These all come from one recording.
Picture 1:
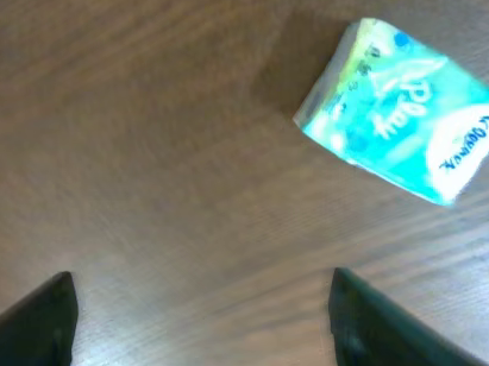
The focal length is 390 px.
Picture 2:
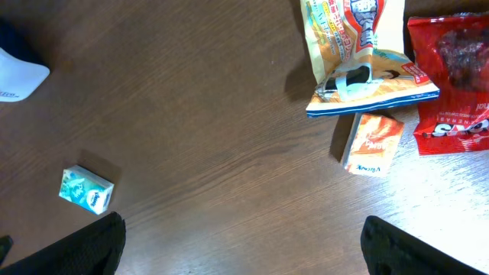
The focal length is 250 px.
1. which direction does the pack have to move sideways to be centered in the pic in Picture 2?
right
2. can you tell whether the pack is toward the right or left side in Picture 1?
right
